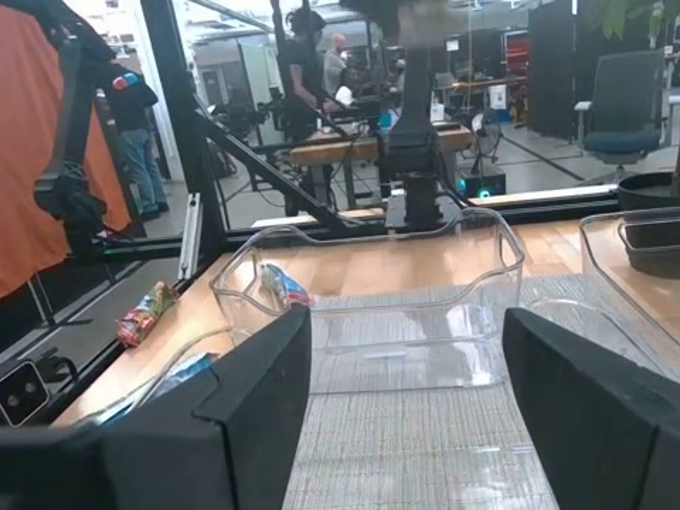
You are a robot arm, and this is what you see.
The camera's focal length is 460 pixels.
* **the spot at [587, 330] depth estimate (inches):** 16.5
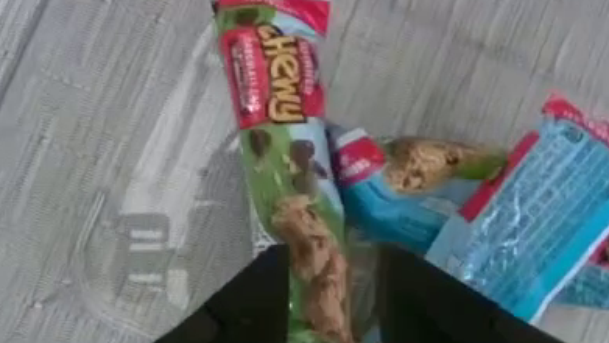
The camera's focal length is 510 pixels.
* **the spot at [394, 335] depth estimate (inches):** 3.5
